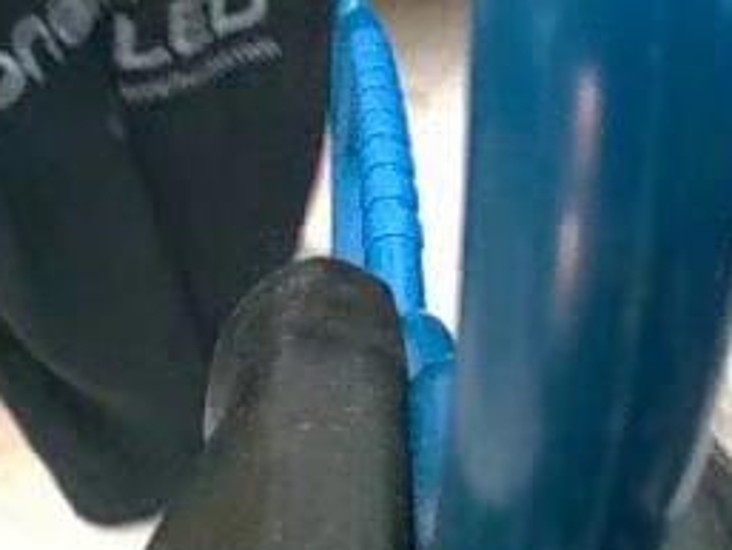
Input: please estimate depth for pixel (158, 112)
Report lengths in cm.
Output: Somewhere near 56.3 centimetres.
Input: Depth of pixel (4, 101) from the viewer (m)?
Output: It's 0.487 metres away.
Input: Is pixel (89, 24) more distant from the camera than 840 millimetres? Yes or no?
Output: no
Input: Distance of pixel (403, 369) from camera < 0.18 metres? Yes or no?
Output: yes
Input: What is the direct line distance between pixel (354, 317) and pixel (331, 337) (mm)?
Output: Roughly 3 millimetres.
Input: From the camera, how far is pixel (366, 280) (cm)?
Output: That's 8.6 centimetres.
